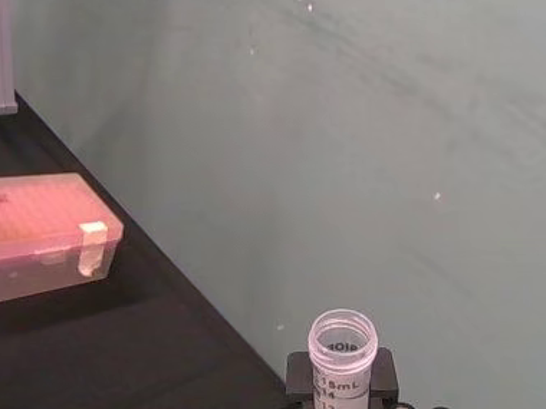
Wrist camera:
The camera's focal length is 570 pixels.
Check which of the test tube seen at <344, 353> and the point at <35, 99> is farther from the camera. -> The point at <35, 99>
Give me the range from the camera to the point at <184, 260>. -> 110.8 cm
Estimate the camera's range to the point at <111, 160>. -> 123.1 cm
The point at <204, 7> — depth? -> 96.9 cm
Assess if the point at <76, 170> is at a larger distance from the camera than the point at <128, 172>. (Y/N) -> N
If you stretched a string from the point at <111, 160> straight to the test tube seen at <344, 353>, how long would it be? -> 115.2 cm
I want to know how far the point at <76, 170> is from the point at <35, 99>. -> 94.0 cm
Where along the depth axis is the point at <59, 60>, counting from the camera? -> 132.6 cm
